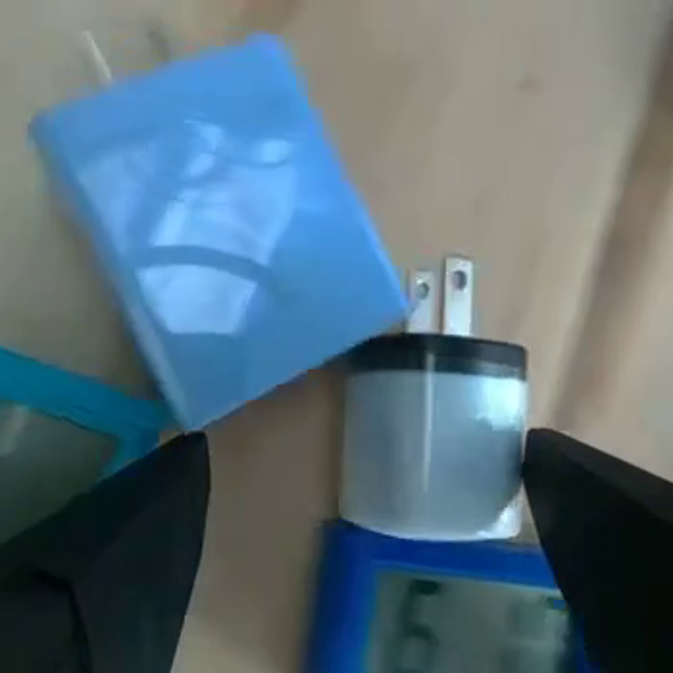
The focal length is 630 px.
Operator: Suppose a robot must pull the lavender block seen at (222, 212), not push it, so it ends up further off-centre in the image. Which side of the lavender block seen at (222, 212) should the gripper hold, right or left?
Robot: left
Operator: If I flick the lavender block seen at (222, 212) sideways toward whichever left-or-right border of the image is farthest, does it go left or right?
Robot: right
